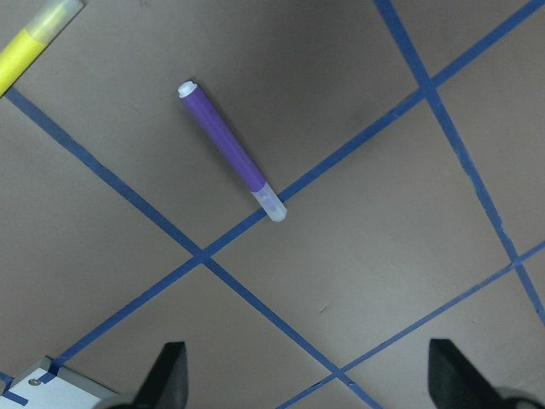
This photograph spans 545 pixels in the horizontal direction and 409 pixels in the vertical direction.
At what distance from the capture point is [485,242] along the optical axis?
16.11 inches

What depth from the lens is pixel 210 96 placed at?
0.292 metres

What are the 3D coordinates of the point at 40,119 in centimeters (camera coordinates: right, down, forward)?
(-16.3, -6.0, 27.9)

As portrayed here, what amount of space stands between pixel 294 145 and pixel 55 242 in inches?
8.39

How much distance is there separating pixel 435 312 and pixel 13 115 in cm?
44.7

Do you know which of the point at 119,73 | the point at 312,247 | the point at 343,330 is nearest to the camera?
the point at 119,73

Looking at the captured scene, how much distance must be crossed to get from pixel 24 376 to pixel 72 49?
0.318m

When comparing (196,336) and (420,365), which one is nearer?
(196,336)

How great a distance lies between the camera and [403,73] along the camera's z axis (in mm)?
307

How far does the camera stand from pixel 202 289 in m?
0.378

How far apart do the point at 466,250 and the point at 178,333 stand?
308mm

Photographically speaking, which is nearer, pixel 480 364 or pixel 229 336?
pixel 229 336

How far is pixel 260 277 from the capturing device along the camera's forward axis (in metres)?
0.383

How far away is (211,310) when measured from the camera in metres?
0.393

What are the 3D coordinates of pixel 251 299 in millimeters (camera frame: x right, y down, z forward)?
(-21, 94, 394)

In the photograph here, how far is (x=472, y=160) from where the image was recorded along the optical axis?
1.168ft

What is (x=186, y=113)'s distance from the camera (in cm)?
29.5

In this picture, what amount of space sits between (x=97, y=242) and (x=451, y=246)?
1.110 ft

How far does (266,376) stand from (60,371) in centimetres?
21.7

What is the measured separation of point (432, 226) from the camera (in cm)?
38.7

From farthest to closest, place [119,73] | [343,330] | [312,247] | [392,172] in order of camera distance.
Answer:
[343,330] → [312,247] → [392,172] → [119,73]

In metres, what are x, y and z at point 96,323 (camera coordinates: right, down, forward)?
(-0.167, 0.113, 0.377)

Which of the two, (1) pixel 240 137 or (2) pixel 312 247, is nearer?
(1) pixel 240 137
